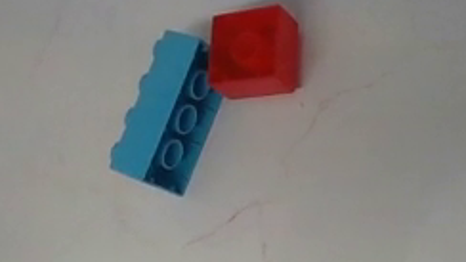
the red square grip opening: 3.8 centimetres.
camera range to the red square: 30.3 centimetres.
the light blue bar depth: 30.6 centimetres.
